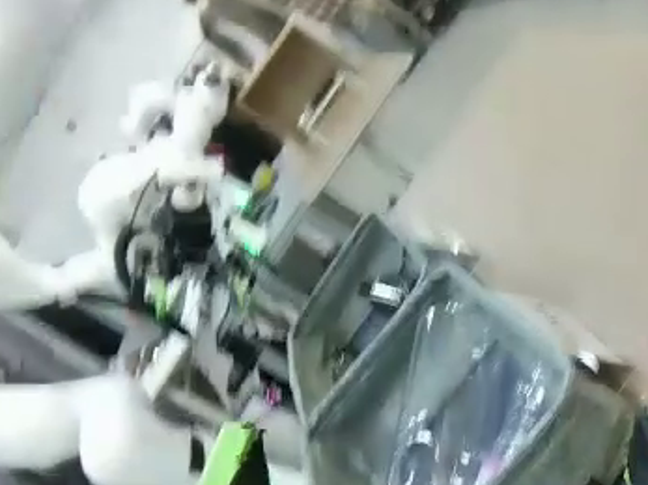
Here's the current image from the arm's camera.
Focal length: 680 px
Comparing the point at [365, 181] with the point at [439, 239], the nearer to the camera is the point at [439, 239].
Measured from the camera, the point at [637, 217] is 53.9 cm away.
Judging by eye, the point at [531, 2] is 409.5 cm from the camera.
Seen from the camera, the point at [501, 13] lies at a depth of 449.1 cm.
The camera is separated from the point at [422, 193] by 101.5 cm.
In camera coordinates, the point at [376, 381] has a depth of 65.2 cm.
